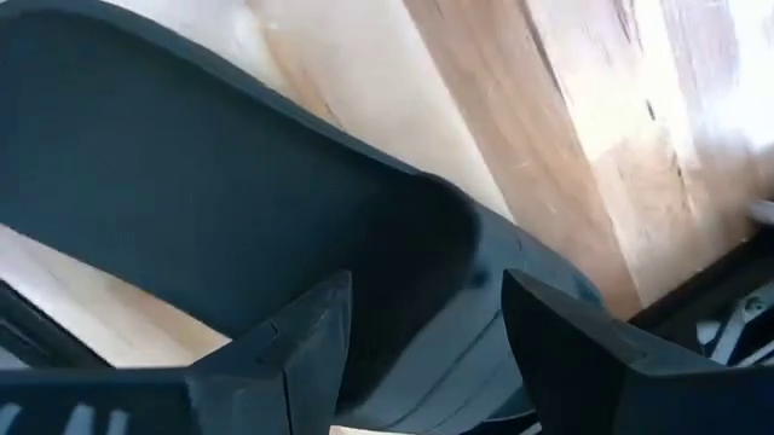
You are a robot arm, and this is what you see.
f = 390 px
Current distance from fingertips to the black slide located at 243,181, in inches? A rough figure will do. Answer: 4
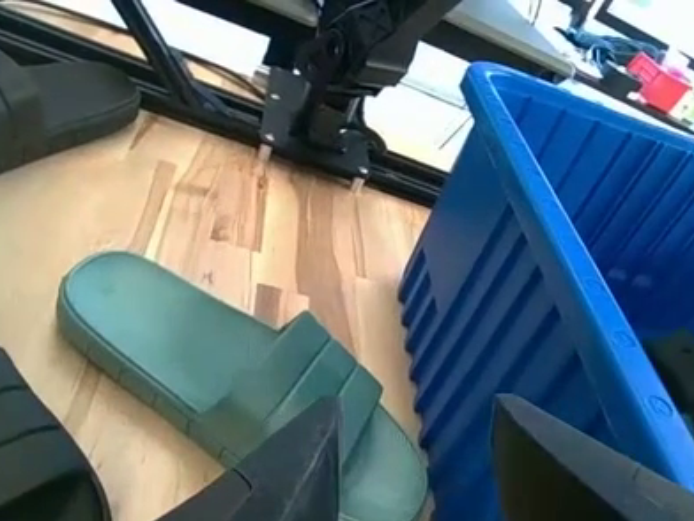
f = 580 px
Current distance from fingertips to the bin located at 585,328, in inches? A rough figure will do. Answer: 5
